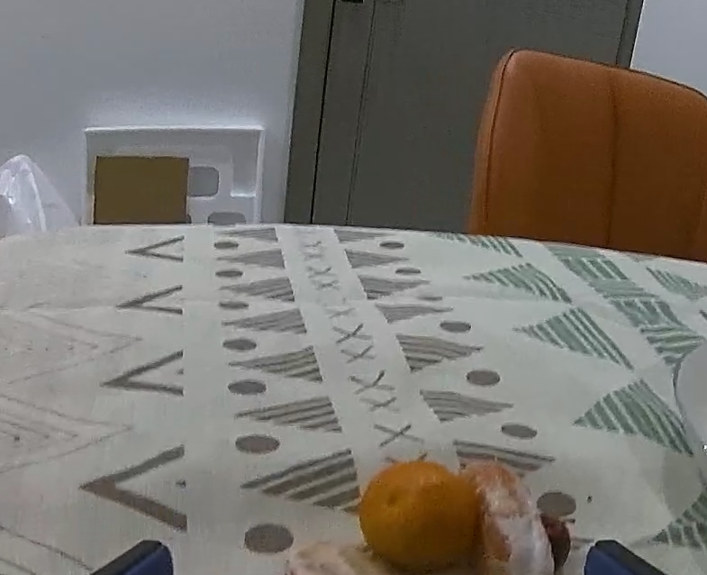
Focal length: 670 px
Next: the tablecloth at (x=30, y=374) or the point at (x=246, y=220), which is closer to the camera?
Pretty sure it's the tablecloth at (x=30, y=374).

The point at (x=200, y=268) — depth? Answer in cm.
44.0 cm.

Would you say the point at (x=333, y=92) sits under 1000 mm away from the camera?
No

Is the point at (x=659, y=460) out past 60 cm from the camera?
No

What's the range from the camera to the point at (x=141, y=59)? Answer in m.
Estimated at 1.531 m.

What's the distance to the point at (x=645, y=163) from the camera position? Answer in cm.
The camera is 82.2 cm from the point at (x=645, y=163).

